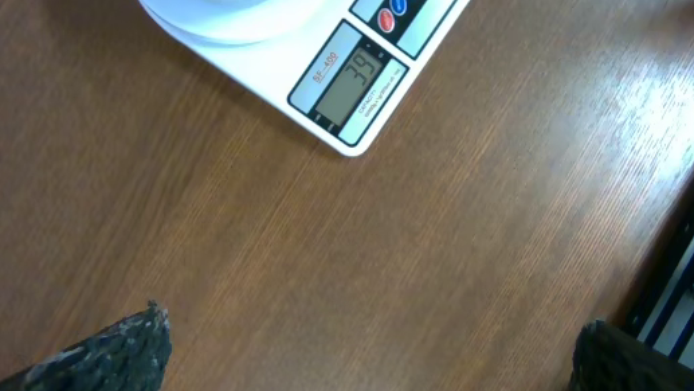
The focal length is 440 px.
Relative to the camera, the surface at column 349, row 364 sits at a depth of 310 mm.
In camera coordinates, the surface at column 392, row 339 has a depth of 309 mm.
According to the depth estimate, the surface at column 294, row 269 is 311 mm from the camera.
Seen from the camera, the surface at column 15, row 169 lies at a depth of 317 mm.
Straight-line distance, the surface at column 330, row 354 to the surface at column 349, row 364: 15 mm.
